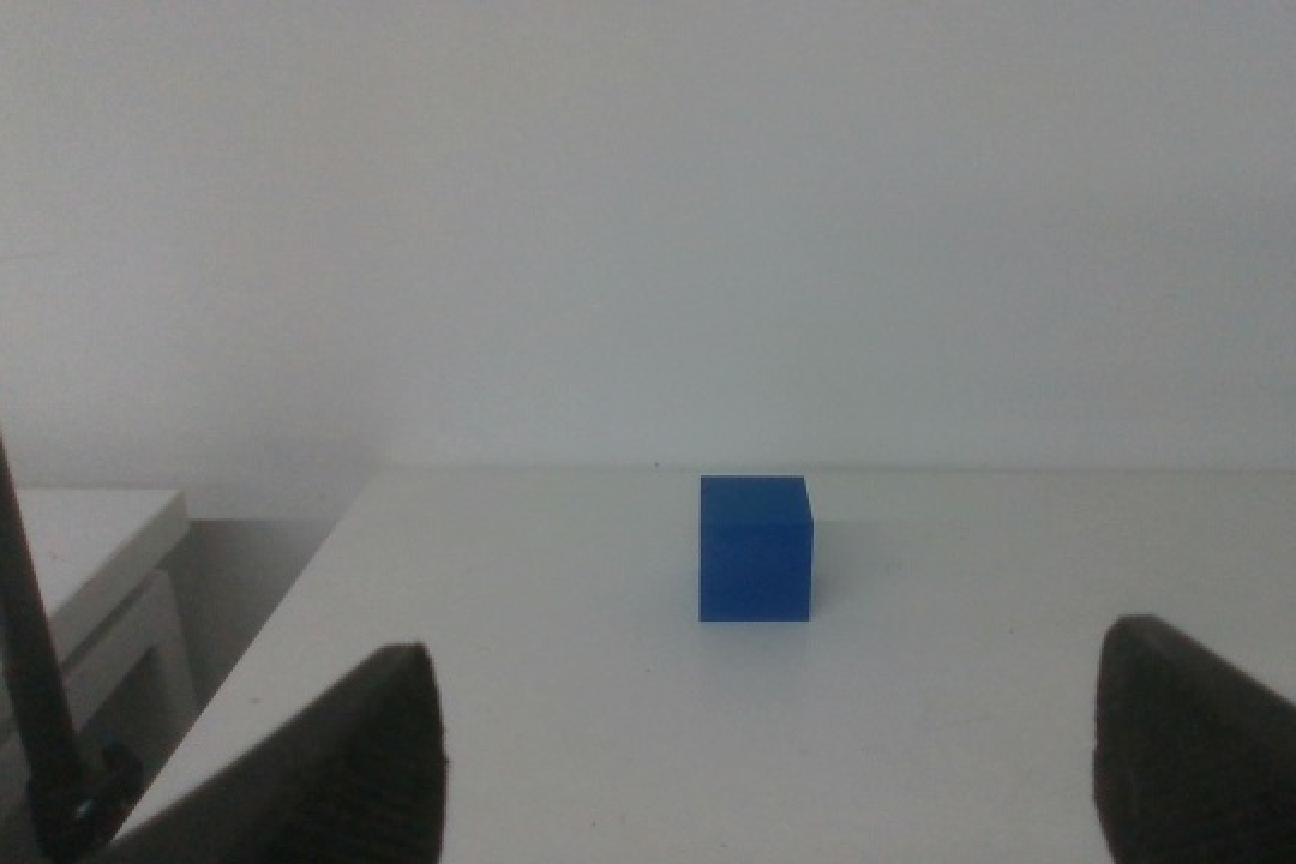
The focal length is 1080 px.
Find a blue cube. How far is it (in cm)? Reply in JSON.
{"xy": [757, 550], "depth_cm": 47.8}
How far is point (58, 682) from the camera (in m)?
0.404
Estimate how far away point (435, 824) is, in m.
0.114
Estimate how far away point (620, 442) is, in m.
0.648
